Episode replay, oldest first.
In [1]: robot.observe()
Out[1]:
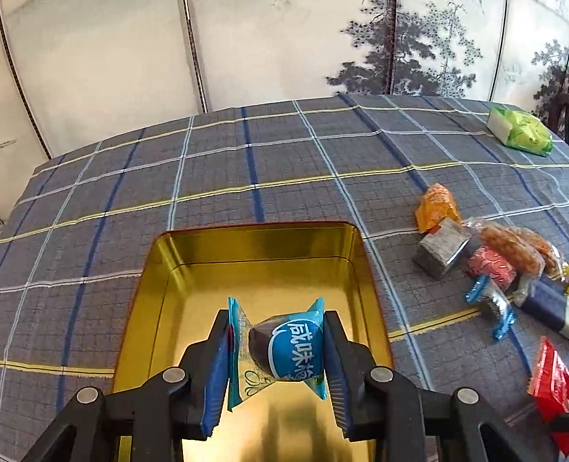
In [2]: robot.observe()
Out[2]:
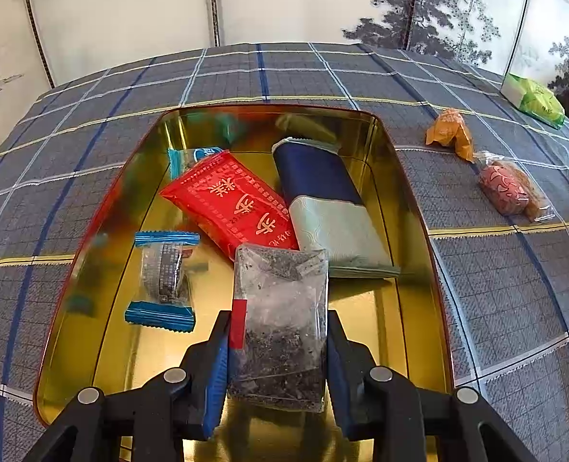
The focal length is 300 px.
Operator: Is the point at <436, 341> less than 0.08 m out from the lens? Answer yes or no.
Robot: no
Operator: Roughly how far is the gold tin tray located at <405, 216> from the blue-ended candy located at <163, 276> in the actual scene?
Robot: ~0.143 m
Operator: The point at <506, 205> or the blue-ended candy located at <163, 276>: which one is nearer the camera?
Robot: The blue-ended candy located at <163, 276> is the nearer one.
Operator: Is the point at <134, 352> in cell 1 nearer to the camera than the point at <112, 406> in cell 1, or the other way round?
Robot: The point at <112, 406> in cell 1, it seems.
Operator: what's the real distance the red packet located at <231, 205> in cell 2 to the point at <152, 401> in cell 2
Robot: About 0.139 m apart.
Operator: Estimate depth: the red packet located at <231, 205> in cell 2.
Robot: Roughly 0.186 m.
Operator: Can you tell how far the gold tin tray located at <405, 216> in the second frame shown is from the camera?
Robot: I'd say 0.166 m.
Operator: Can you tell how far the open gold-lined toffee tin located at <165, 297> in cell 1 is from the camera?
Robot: The open gold-lined toffee tin located at <165, 297> in cell 1 sits about 0.248 m away.
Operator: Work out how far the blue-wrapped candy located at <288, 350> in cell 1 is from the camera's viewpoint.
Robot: Close to 0.101 m.
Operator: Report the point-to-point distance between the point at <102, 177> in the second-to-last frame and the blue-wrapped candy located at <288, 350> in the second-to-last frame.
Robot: roughly 0.461 m
